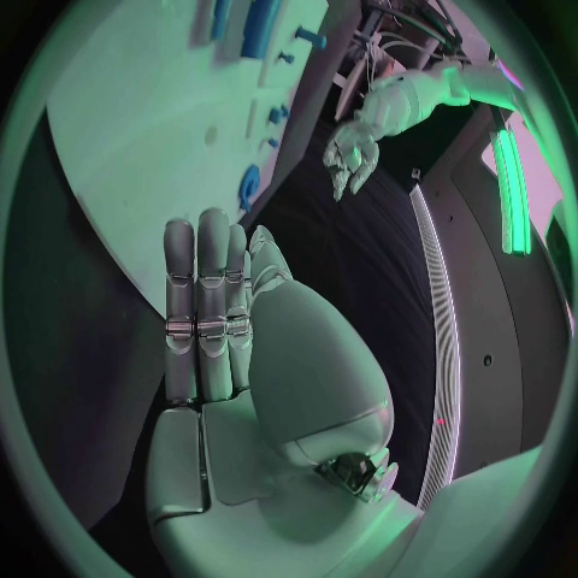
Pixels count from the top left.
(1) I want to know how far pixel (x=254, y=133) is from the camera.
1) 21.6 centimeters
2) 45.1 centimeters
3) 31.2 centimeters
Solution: 1) 21.6 centimeters
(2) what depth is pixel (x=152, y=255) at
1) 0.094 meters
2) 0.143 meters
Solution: 2) 0.143 meters
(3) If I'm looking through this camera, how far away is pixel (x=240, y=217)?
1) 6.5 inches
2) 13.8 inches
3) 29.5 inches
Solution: 2) 13.8 inches
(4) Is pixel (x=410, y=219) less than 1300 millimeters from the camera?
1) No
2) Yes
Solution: 1) No
